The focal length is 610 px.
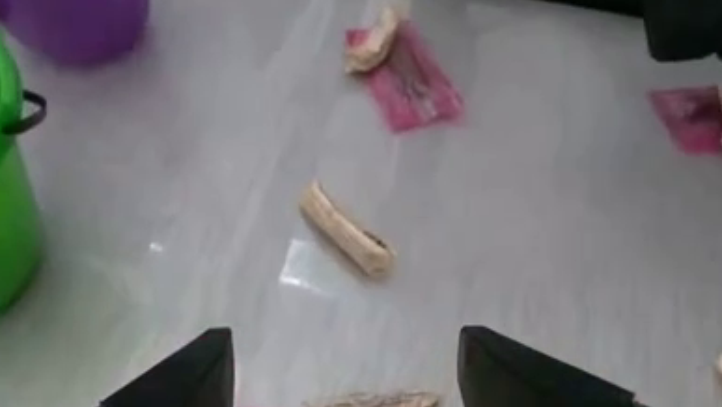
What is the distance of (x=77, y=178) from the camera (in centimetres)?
40.8

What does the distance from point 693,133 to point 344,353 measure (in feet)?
1.06

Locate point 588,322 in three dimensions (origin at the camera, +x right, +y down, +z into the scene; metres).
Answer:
(0.141, 0.075, 0.390)

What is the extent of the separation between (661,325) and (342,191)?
220 millimetres

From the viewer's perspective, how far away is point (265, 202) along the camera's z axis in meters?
0.41

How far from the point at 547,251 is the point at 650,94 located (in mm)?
184

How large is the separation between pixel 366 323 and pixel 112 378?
155 millimetres

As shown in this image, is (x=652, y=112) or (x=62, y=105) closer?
(x=62, y=105)

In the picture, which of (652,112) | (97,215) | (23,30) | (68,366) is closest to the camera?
(68,366)

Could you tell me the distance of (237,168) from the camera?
429 mm

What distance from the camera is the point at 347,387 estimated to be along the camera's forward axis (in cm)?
34.6

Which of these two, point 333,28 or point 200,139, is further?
point 333,28

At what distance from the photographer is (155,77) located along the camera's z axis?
472 mm

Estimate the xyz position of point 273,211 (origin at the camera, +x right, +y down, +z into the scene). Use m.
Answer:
(-0.061, 0.006, 0.412)

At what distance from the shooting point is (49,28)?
0.43m

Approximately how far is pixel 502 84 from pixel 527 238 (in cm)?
14.3

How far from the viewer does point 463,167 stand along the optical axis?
45.2 centimetres

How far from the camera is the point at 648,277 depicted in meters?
0.41

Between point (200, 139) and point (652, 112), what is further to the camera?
point (652, 112)

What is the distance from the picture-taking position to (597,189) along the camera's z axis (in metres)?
0.45

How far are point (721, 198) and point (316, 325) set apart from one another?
0.31 m

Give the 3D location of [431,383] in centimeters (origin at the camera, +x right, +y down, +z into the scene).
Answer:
(4.1, 10.6, 35.4)

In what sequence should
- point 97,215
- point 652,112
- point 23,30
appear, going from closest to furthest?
point 97,215 → point 23,30 → point 652,112
